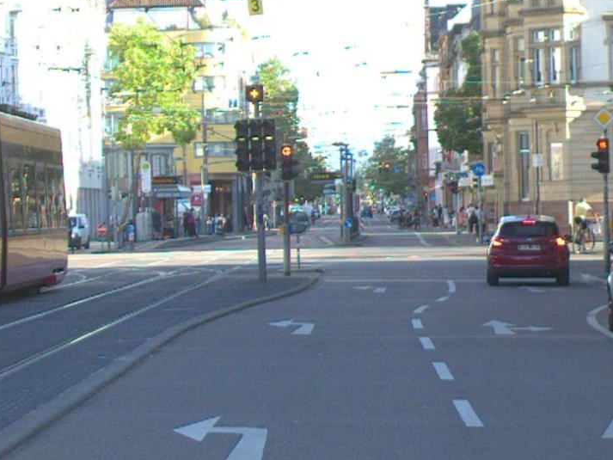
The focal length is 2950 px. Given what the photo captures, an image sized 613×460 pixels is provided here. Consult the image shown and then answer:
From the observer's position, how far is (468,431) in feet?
71.0

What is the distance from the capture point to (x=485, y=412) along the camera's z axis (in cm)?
2373

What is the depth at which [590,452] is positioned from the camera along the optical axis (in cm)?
1990

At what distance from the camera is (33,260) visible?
162 feet
